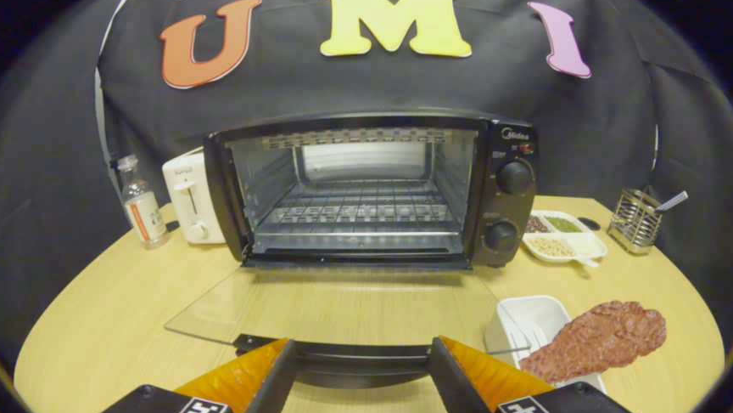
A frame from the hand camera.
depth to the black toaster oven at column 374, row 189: 45.7 centimeters
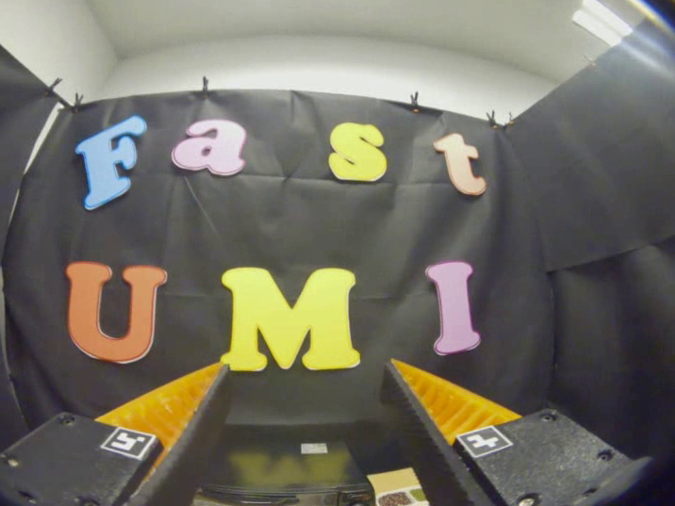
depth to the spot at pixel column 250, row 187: 82.3 centimeters
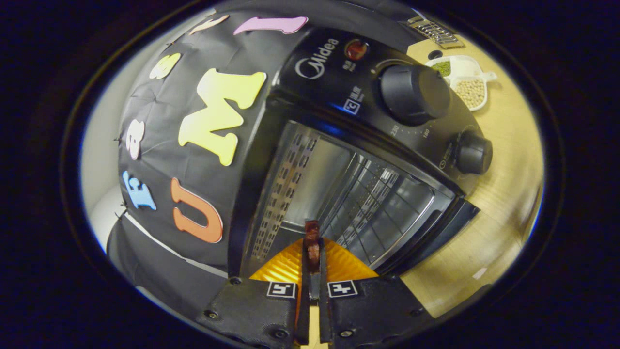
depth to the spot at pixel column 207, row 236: 51.5 centimeters
